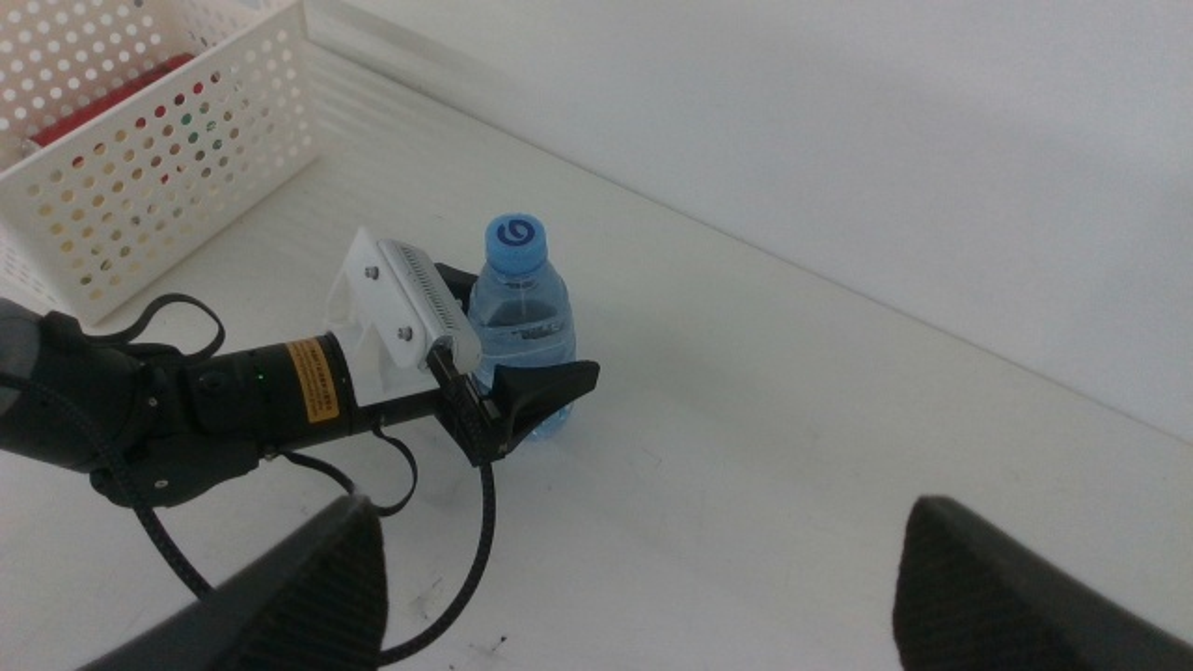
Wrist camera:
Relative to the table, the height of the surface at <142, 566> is 0.0 cm.
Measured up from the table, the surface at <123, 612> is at 0.0 cm.
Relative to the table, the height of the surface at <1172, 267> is 13.3 cm.
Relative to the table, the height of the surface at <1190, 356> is 7.6 cm.
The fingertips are 37.2 cm off the table.
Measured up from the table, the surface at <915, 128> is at 15.6 cm.
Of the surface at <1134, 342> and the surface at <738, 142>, the surface at <738, 142> is higher.
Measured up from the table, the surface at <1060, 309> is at 6.7 cm.
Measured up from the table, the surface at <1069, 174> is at 16.5 cm.
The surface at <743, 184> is 5.5 cm above the table.
